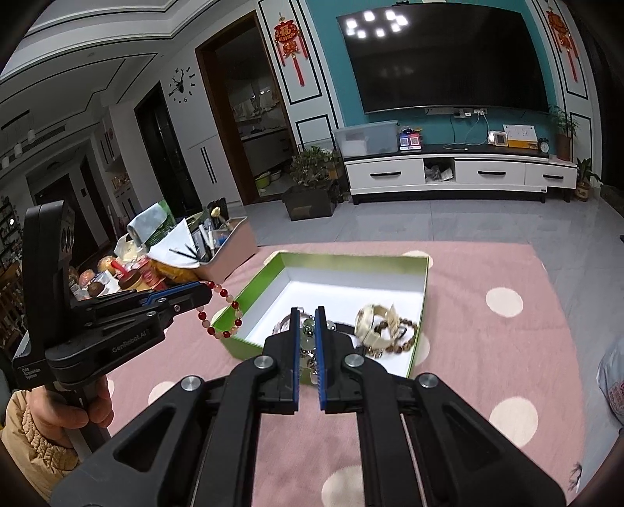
the surface at (323, 195) camera distance (feet) = 6
the surface at (155, 139) camera distance (feet) = 10
the surface at (224, 145) camera distance (feet) = 8
the surface at (119, 254) camera distance (feet) = 2
